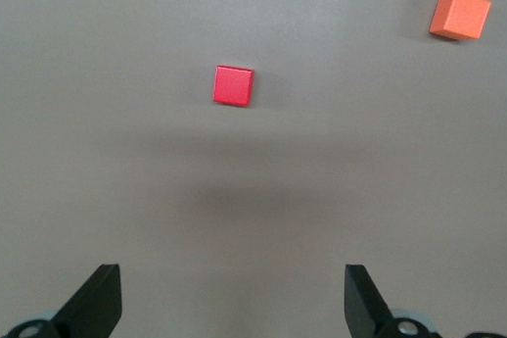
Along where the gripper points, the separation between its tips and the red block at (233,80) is 0.36 metres.
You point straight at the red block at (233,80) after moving 0.02 metres to the left and 0.10 metres up.
